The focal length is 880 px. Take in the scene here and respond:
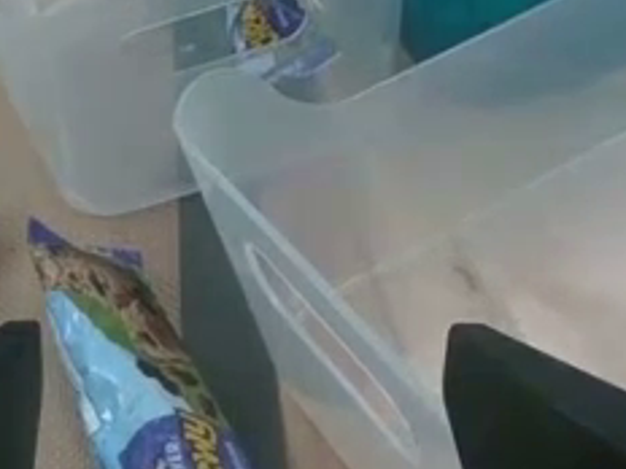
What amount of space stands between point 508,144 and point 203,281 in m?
0.105

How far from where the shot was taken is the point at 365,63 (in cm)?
30.2

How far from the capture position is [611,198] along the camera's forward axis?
0.276 m

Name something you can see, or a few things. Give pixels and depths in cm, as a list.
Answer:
- blue-wrapped bar [174,456]: 19.1 cm

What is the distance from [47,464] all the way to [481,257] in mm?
134

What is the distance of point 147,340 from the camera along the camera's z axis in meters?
0.225

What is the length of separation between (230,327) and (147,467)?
0.224 feet

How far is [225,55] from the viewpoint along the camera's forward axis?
0.885 feet

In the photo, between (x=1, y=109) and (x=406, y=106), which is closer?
(x=406, y=106)

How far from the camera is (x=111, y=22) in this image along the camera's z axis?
0.810 ft

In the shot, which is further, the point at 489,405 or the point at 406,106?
the point at 406,106

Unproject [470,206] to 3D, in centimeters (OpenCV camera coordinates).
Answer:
(4.6, -0.9, 27.9)

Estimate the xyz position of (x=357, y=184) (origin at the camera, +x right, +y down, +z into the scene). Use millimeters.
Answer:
(12, -15, 271)

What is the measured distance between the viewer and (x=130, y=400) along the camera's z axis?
20.5cm

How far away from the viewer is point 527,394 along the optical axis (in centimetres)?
9.1

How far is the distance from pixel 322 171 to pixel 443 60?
4.5 cm

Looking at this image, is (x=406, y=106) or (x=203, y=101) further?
(x=406, y=106)

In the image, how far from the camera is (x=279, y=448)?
223 mm
